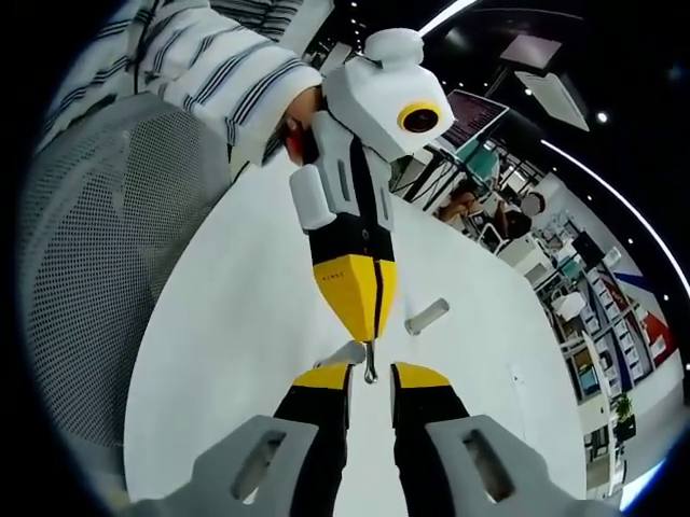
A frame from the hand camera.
Q: What depth would a depth sensor at the camera report for the surface at (506,373)? (in cm)
A: 34.4 cm.
Q: Find the depth of the surface at (232,428). (in cm)
A: 12.5 cm.
Q: Compute the depth of the surface at (273,190) in camera coordinates. (in cm)
A: 34.5 cm.
Q: How far into the scene is the surface at (372,153), counting from the camera? (in cm)
A: 15.1 cm.
Q: I'm trying to figure out if the surface at (250,414) or the surface at (466,222) is closer to the camera. Which?
A: The surface at (250,414).
